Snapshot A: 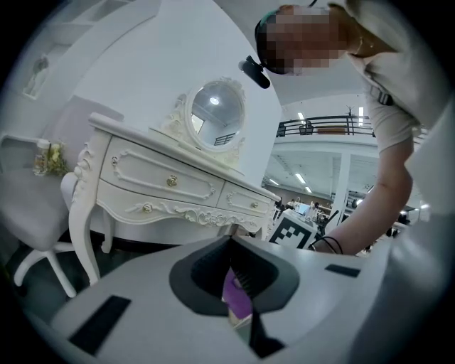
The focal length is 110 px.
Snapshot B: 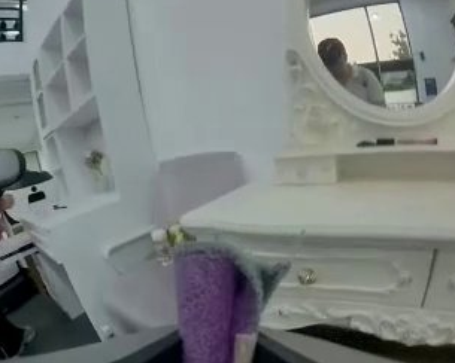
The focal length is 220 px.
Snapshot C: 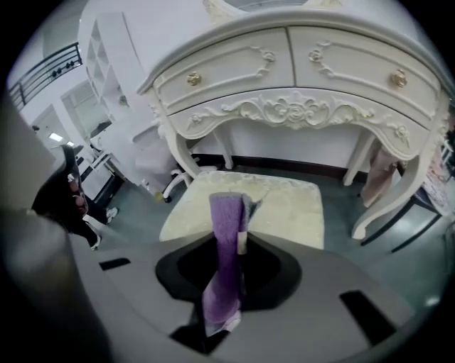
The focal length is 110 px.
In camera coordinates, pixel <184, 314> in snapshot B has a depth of 7.8 centimeters.
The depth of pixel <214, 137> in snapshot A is 81.7 centimeters.
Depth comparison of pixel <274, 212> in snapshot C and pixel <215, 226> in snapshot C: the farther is pixel <274, 212> in snapshot C.
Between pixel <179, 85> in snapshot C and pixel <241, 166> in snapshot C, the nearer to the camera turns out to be pixel <179, 85> in snapshot C.
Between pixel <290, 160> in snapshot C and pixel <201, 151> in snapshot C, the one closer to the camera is pixel <290, 160> in snapshot C.
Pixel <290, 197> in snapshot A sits 601.9 centimeters from the camera.
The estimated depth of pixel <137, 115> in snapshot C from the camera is 64.4 centimeters.
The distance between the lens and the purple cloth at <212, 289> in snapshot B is 7.8 centimeters.
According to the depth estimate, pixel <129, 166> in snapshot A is 21.3 centimeters from the camera.
